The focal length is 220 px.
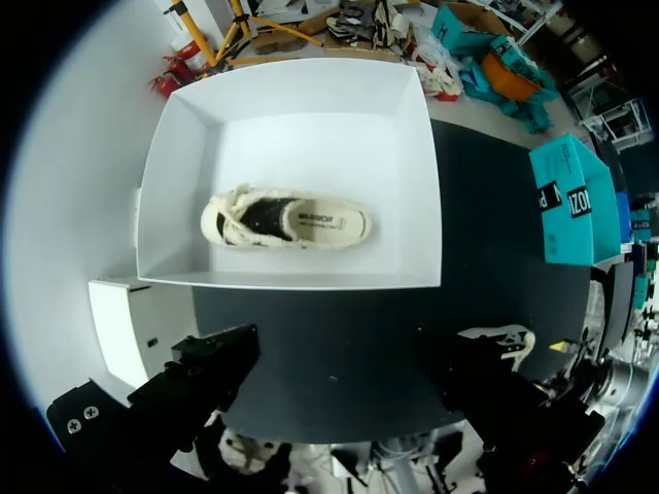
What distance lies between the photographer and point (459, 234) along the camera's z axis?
34.7 cm

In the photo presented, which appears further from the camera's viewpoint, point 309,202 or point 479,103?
point 479,103

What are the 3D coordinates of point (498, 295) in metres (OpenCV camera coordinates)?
(0.334, 0.087, 0.349)

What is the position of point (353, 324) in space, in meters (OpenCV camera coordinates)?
(0.029, 0.118, 0.345)

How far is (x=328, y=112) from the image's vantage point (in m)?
0.34

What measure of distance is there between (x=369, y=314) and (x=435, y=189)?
0.22m

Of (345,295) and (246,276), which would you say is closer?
(246,276)

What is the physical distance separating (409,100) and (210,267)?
16.64 inches

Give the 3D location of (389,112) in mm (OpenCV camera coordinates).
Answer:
(98, -258, 331)

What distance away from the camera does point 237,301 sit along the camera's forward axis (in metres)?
0.34

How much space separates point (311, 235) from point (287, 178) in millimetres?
109

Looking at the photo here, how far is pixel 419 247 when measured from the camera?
260 millimetres

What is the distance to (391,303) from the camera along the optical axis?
0.35 m

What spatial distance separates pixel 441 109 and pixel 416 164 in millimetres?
1336

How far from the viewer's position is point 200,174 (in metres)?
0.34

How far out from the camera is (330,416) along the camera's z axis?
0.35 m

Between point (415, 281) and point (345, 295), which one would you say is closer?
point (415, 281)

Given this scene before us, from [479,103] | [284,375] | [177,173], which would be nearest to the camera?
[177,173]

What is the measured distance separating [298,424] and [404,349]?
0.28 meters

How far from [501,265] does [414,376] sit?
28.2cm

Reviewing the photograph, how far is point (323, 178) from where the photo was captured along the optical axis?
34.1cm

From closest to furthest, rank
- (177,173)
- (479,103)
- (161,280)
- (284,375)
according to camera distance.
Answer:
(161,280), (177,173), (284,375), (479,103)

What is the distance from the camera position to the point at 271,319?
0.34 metres
